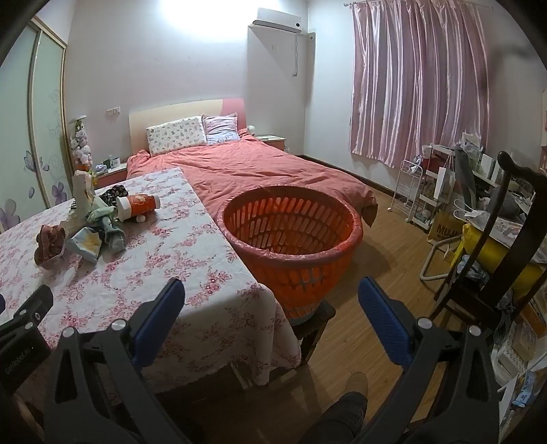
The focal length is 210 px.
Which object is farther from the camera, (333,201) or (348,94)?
(348,94)

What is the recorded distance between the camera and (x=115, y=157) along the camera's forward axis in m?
1.92

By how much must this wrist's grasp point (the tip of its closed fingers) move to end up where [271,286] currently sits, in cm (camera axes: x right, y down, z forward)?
(-0.3, 6.2, 19.1)

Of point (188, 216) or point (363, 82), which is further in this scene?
point (363, 82)

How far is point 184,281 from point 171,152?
2163 mm

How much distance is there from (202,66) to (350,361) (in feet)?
10.22

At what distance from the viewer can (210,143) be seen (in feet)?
7.30

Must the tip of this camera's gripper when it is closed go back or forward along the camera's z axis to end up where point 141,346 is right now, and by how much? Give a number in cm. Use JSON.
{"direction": "back", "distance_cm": 7.3}

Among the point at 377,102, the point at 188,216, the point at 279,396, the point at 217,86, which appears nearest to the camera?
the point at 188,216

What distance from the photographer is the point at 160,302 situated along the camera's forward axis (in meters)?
0.08

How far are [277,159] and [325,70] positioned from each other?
81.86 inches

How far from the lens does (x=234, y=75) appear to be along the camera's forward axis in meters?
2.24

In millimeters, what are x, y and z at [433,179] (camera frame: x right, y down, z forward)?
(1505, -408, 1507)

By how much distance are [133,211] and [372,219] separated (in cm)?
139.1

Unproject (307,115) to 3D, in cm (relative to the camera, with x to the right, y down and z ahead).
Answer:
(57.0, -175.4, 307.9)

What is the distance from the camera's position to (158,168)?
5.084 feet

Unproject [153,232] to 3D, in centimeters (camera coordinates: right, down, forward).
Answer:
(-20.5, 1.5, 32.0)

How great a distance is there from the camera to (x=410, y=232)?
5.277 ft

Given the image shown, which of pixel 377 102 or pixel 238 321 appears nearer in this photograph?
pixel 238 321

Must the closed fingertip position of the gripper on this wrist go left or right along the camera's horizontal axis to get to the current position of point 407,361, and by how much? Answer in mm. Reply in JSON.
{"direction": "right", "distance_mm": 48}

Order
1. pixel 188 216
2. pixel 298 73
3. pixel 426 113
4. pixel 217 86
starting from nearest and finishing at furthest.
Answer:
pixel 188 216 → pixel 426 113 → pixel 217 86 → pixel 298 73

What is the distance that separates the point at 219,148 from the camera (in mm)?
2051

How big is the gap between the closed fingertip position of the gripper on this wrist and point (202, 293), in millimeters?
129

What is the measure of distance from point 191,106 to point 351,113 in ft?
6.56

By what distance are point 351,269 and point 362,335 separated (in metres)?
0.47

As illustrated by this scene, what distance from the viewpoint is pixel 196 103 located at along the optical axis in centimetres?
214.2

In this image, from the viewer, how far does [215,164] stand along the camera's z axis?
63.27 inches
